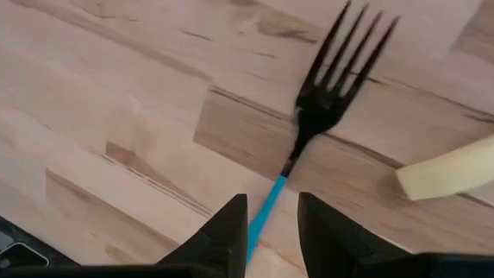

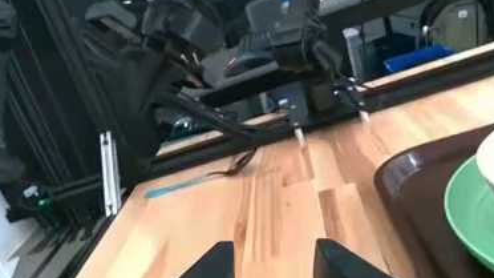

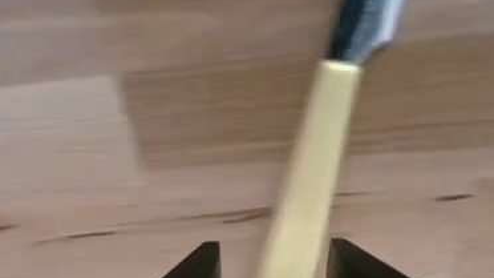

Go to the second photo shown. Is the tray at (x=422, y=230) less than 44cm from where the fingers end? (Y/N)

Y

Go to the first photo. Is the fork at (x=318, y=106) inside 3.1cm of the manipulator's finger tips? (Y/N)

N

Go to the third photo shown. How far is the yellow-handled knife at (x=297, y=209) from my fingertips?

3.0cm

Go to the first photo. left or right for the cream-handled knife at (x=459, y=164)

right

